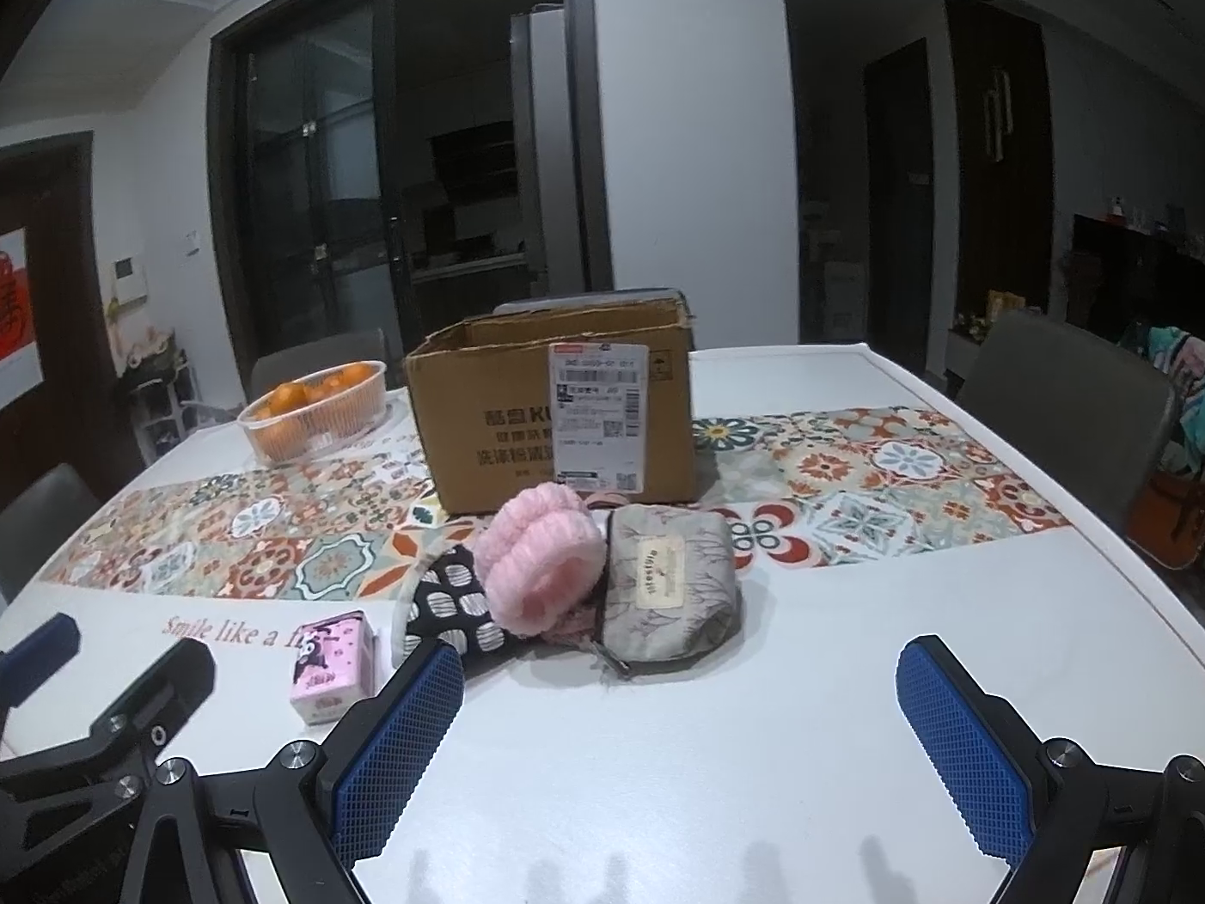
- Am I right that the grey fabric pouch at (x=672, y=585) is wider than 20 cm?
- no
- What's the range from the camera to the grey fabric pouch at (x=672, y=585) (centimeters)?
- Somewhere near 30.2 cm.
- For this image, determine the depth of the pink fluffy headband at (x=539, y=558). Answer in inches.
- 10.6 in from the camera.
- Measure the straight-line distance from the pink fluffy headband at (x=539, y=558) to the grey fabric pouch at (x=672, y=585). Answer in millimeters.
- I'd say 79 mm.
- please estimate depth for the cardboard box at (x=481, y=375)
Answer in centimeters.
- I'd say 38.8 cm.
